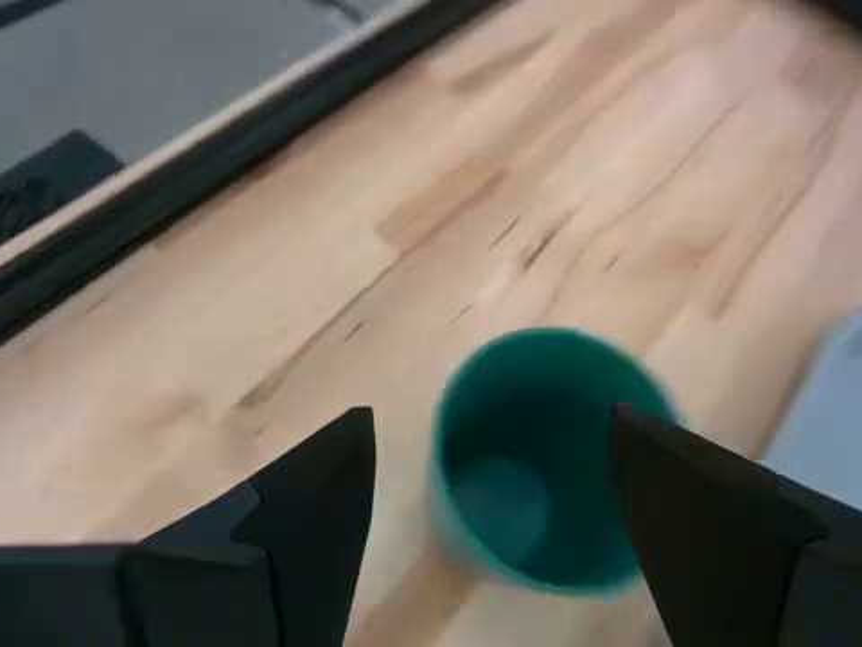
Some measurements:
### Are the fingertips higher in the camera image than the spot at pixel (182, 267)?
No.

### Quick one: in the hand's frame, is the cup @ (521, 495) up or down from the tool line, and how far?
Down: 0.105 m.

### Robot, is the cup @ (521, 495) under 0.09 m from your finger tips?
No.

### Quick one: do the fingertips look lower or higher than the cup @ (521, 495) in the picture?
Higher.

